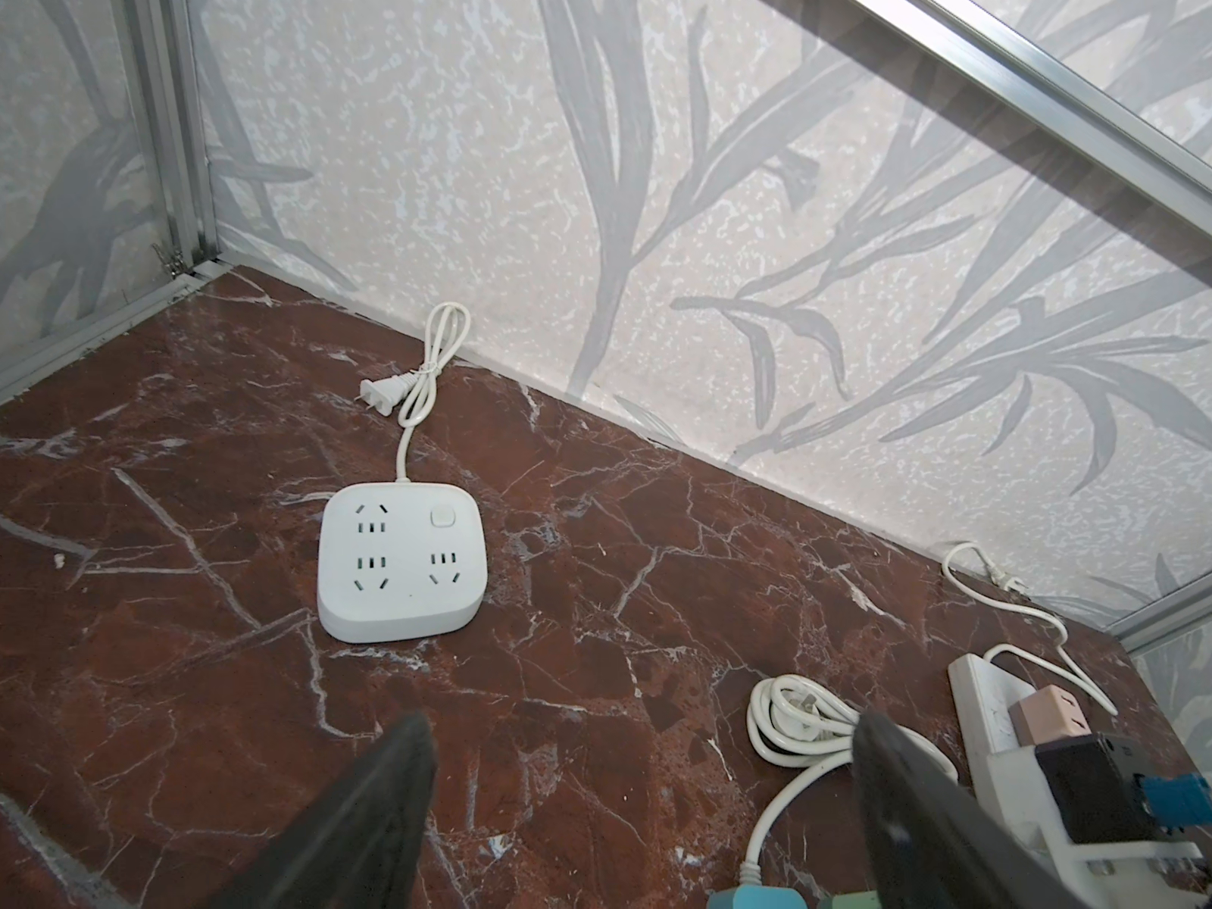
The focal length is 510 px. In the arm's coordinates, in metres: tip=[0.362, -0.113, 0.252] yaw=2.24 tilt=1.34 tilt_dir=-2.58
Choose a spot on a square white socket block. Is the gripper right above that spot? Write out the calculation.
Square white socket block: at (400, 547)
Where the gripper would land: below the picture
Gap right in the picture: about -0.075 m
Gap up in the picture: about 0.176 m
Picture right, in the arm's axes = (cos(yaw), sin(yaw)) = (cos(2.24), sin(2.24)) = (-0.620, 0.784)
Picture up, in the arm's axes = (-sin(yaw), cos(yaw)) = (-0.784, -0.620)
Move = gap right * picture right + gap up * picture up = -0.075 * (-0.620, 0.784) + 0.176 * (-0.784, -0.620) = (-0.091, -0.168) m
New position = tip + move = (0.362, -0.113) + (-0.091, -0.168) = (0.271, -0.281) m
Distance to move = sqrt((-0.091)^2 + (-0.168)^2) = 0.191 m
Lined up (within 0.02 m)? 0.191 >= 0.02, so no
